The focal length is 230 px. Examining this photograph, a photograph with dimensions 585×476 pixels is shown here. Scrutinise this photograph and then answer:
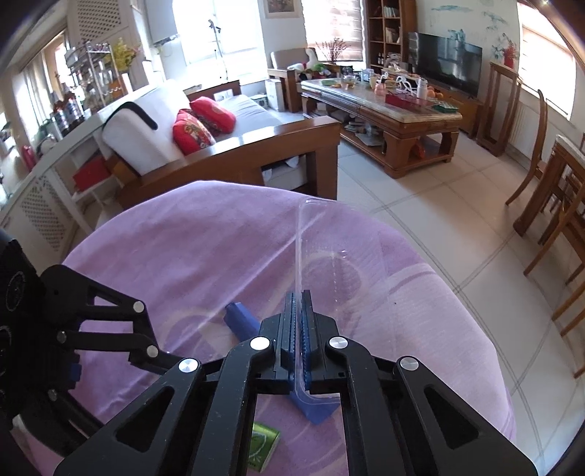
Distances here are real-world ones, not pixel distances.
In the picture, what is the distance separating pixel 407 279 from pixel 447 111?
176.3 cm

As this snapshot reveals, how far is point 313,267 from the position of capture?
175 millimetres

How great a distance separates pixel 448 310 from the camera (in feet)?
0.429

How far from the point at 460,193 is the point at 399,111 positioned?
2.362 feet

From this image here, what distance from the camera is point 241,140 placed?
71.8cm

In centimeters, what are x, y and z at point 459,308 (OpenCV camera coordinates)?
(12.3, 4.7, 13.0)

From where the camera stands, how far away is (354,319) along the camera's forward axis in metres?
0.145

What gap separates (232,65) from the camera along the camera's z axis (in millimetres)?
2273

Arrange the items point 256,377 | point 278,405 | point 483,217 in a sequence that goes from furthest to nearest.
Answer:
point 483,217, point 278,405, point 256,377

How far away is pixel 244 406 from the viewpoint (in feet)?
0.165

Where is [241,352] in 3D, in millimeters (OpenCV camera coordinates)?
(-19, 38, 74)

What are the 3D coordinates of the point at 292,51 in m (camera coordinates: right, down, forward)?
(-0.020, -2.728, 2.308)

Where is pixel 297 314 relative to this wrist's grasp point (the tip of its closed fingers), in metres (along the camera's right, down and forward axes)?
(0.001, -0.004, -0.025)

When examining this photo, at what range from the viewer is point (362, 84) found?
1.644 m

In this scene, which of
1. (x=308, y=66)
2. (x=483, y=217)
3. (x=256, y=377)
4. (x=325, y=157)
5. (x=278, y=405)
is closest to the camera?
(x=256, y=377)

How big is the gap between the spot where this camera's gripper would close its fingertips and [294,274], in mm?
47

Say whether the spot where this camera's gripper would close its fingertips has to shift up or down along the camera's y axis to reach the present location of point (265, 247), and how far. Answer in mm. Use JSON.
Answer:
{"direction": "up", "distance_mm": 35}

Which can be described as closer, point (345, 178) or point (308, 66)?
point (345, 178)

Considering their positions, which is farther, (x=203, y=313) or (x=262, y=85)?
(x=262, y=85)

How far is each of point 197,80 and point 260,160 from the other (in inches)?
104.81

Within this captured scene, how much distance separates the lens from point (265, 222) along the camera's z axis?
8.10 inches

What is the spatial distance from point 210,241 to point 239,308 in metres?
0.083

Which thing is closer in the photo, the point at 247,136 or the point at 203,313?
the point at 203,313

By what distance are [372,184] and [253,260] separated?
1.369 metres

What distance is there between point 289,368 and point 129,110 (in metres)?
0.873

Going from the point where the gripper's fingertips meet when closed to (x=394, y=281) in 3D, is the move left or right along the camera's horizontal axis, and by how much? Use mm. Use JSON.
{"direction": "right", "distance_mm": 73}

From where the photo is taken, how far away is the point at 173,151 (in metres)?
0.745
